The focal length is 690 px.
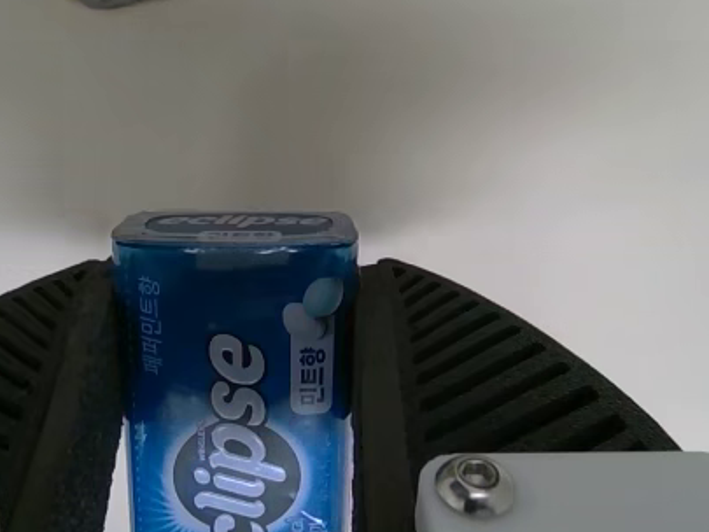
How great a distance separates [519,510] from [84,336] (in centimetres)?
6.1

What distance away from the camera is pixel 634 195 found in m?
0.17

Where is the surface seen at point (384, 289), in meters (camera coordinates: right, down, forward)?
(0.004, 0.004, 0.108)

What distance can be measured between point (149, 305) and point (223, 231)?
0.02 m

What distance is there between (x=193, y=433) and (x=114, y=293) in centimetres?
2.6

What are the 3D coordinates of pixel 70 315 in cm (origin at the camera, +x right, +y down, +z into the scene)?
(-4.1, 0.7, 9.7)

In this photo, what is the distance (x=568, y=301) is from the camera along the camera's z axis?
0.17 meters

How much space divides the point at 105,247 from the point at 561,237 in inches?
4.30

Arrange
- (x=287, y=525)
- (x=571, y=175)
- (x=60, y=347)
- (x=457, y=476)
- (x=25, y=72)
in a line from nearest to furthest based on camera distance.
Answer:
(x=457, y=476) → (x=60, y=347) → (x=287, y=525) → (x=25, y=72) → (x=571, y=175)

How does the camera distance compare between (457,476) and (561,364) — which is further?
(561,364)

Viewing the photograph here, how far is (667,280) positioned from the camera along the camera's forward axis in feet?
0.58

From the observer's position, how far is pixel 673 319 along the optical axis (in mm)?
179

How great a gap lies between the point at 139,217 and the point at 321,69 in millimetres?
62

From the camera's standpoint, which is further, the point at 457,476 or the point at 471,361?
the point at 471,361

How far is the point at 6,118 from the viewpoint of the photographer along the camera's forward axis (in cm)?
14.9

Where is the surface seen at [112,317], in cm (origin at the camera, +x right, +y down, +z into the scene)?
(-3.7, 0.8, 10.4)

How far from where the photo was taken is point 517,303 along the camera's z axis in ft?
0.57

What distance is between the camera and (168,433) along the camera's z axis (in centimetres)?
10.9

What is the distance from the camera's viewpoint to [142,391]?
10.7cm

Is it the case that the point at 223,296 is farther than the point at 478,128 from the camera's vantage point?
No

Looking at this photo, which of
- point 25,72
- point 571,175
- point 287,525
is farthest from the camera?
point 571,175

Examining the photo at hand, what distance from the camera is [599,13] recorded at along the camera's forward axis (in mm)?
161

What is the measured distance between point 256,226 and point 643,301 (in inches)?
4.34
